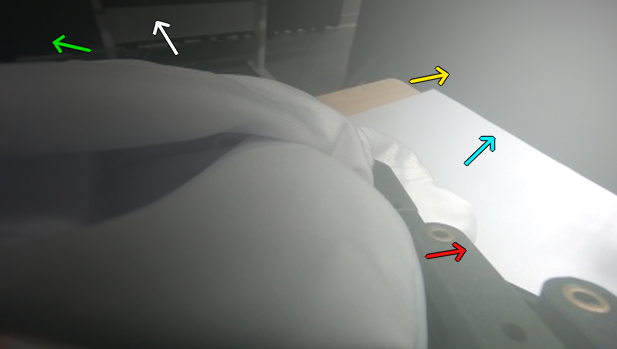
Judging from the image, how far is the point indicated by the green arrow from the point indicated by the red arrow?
Roughly 217.7 centimetres

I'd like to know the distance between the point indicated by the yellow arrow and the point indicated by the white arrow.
Roughly 128.5 centimetres

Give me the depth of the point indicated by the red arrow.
Roughly 6.8 centimetres

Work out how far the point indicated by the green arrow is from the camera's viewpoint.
Roughly 162.4 centimetres

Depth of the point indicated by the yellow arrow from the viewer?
Roughly 118.4 centimetres

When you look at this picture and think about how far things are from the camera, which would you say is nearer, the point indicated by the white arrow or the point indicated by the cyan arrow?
The point indicated by the cyan arrow

